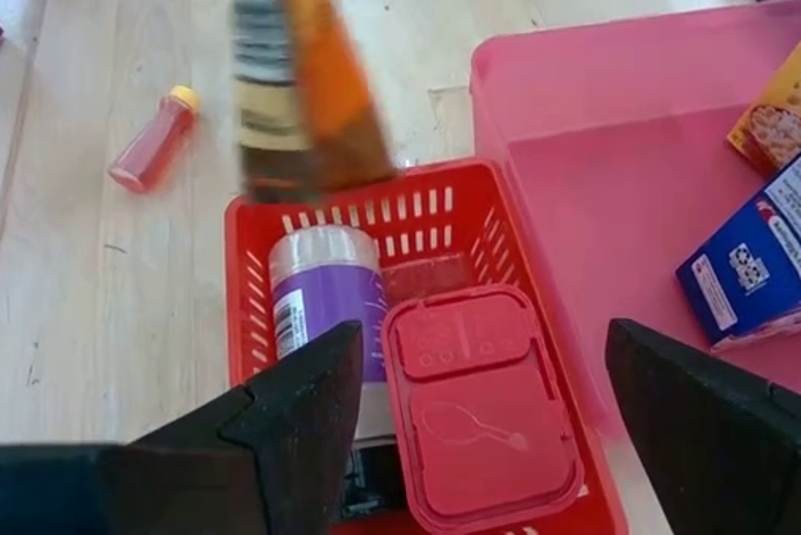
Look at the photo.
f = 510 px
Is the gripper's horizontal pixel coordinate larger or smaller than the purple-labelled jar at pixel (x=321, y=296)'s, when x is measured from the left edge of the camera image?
Larger.
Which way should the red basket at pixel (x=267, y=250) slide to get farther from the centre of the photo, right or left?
Left.
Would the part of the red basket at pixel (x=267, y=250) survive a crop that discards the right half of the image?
Yes.
